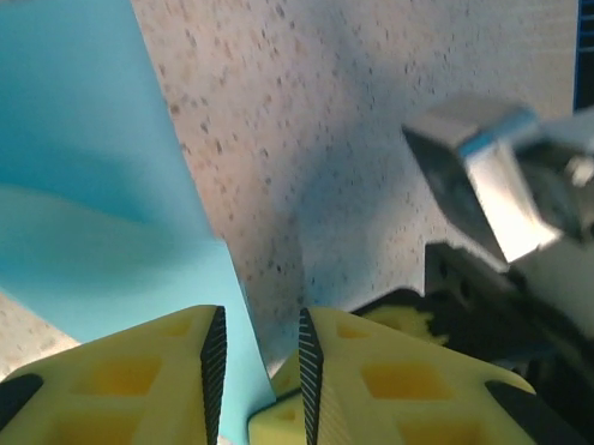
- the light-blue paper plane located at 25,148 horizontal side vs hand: left
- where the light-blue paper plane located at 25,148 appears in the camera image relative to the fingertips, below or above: above
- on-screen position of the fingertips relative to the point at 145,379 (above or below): above
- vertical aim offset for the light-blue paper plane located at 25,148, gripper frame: up by 0.026 m
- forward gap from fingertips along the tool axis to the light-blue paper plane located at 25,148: 0.027 m
